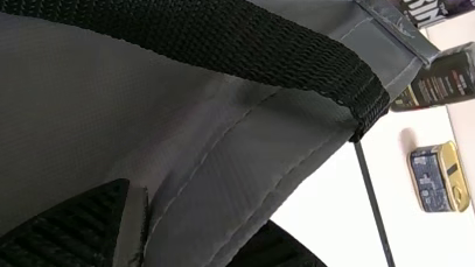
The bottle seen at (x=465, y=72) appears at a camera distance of 55.7 cm.
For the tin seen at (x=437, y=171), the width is 7.0 cm.
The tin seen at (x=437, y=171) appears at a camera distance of 63.9 cm.
